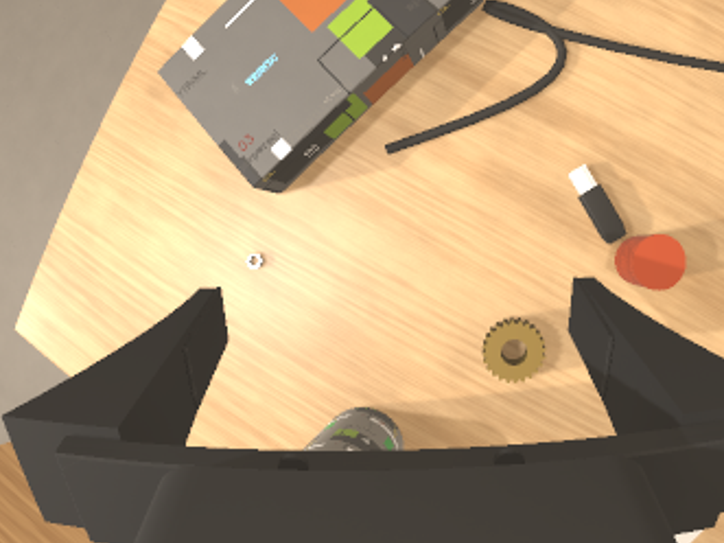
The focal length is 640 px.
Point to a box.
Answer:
(322, 33)

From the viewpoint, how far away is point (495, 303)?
0.394m

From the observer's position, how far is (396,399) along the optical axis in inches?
16.13

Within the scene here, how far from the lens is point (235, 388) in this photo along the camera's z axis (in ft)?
1.422

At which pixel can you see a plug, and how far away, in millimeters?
(598, 206), 366 millimeters

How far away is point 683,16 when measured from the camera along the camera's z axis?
0.359m

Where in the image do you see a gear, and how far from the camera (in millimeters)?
[512,364], 375 millimeters

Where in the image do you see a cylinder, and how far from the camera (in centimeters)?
(650, 261), 32.1 centimeters

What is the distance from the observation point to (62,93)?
137.0cm

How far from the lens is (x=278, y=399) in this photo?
1.401 feet

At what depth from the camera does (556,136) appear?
1.252 feet

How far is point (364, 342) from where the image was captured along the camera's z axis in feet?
1.355
